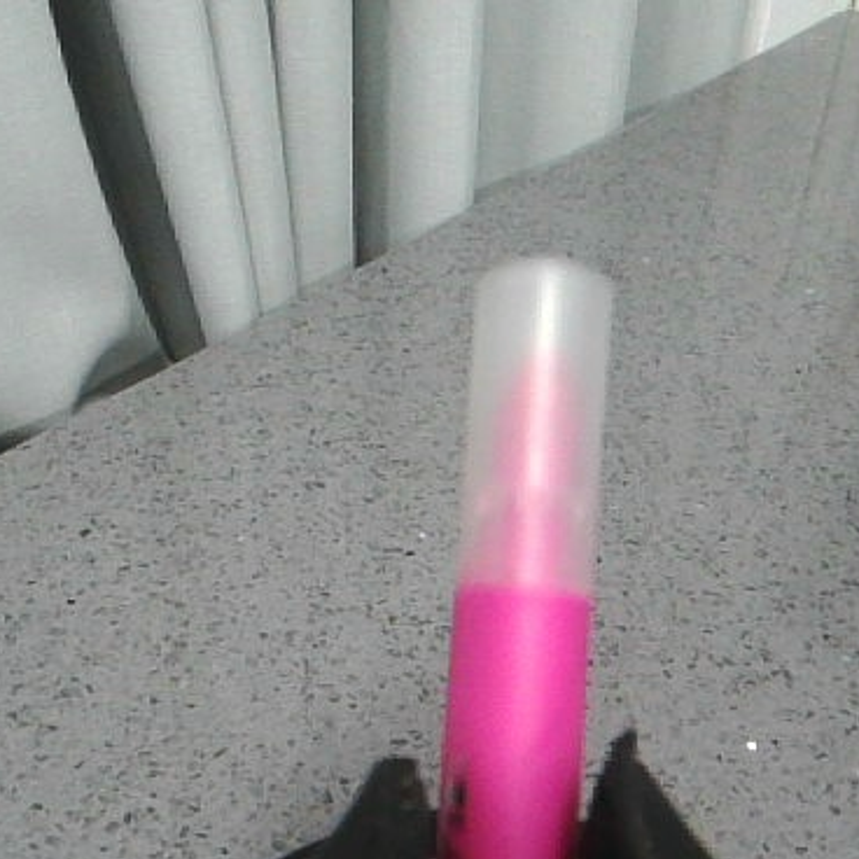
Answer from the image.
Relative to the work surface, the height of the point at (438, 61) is 5 cm.
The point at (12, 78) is 9 cm above the work surface.
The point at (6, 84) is 9 cm above the work surface.
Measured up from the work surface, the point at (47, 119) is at 7 cm.
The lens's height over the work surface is 22 cm.
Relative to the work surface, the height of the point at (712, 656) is 0 cm.
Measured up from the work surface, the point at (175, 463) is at 0 cm.
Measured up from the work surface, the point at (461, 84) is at 5 cm.
